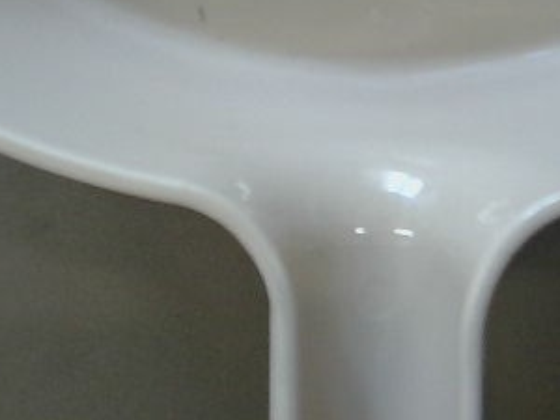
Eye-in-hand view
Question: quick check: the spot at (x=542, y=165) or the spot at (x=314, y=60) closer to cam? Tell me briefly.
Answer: Should be the spot at (x=542, y=165).

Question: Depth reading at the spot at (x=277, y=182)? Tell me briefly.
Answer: The camera is 13.9 cm from the spot at (x=277, y=182).

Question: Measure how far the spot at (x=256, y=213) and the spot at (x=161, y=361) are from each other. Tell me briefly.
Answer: Best guess: 8.1 cm.

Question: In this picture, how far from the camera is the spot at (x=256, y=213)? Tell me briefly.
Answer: 13.4 cm or so.

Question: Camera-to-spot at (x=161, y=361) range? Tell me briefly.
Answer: I'd estimate 20.4 cm.

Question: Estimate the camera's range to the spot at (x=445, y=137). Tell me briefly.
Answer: Close to 14.9 cm.

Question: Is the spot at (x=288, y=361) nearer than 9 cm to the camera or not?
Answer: no

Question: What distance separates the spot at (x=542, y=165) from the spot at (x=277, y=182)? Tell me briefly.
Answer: The distance is about 4.2 cm.

